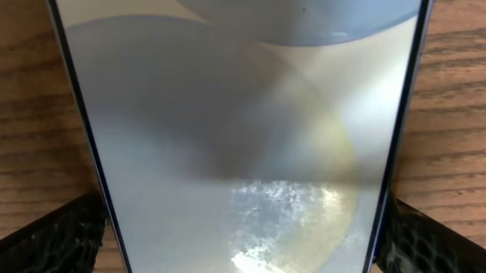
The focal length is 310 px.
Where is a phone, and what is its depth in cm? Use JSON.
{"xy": [240, 32], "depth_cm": 6.8}
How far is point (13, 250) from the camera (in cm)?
6.2
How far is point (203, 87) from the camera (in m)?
0.074
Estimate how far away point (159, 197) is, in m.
0.088
